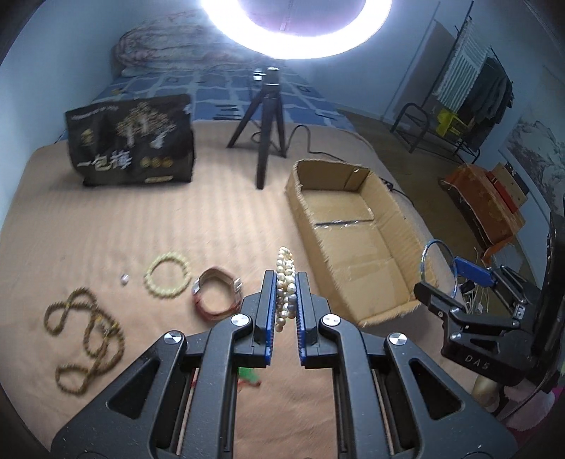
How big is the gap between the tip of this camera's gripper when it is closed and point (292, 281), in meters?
0.014

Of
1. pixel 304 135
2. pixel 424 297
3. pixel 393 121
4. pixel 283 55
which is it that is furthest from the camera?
pixel 393 121

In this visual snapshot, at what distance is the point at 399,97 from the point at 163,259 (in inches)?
91.16

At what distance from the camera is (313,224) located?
26.2cm

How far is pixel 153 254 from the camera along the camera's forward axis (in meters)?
0.249

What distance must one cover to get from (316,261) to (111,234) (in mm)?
295

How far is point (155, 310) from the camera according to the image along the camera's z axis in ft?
0.685

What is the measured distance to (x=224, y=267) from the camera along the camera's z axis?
0.268 m

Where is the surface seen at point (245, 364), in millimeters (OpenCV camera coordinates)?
(-14, 52, 67)

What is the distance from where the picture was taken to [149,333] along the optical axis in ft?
0.623

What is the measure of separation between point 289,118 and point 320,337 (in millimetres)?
635

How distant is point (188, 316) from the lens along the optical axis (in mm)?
216

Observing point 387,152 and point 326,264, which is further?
point 387,152

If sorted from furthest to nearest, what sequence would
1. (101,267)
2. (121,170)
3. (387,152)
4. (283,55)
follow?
(387,152)
(121,170)
(283,55)
(101,267)

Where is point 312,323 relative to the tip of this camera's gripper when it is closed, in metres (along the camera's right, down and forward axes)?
(0.012, 0.006, -0.049)

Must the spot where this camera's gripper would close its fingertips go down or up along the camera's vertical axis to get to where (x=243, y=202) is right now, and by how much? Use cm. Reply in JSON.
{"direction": "up", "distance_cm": 6.8}

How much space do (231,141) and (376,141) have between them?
4.652ft

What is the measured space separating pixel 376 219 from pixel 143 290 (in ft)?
1.290

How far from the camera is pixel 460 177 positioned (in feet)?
3.939

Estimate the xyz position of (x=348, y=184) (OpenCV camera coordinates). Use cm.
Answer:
(12.6, -7.5, 40.8)

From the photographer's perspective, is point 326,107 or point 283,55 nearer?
point 283,55

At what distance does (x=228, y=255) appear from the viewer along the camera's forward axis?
0.281 metres

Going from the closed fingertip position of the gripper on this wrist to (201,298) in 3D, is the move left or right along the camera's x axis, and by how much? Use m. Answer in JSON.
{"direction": "left", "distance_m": 0.098}

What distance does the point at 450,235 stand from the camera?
102.3 centimetres

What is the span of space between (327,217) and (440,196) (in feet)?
4.661

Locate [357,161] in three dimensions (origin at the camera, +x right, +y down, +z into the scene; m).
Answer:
(0.191, -0.159, 0.523)

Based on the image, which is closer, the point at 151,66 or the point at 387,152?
the point at 151,66
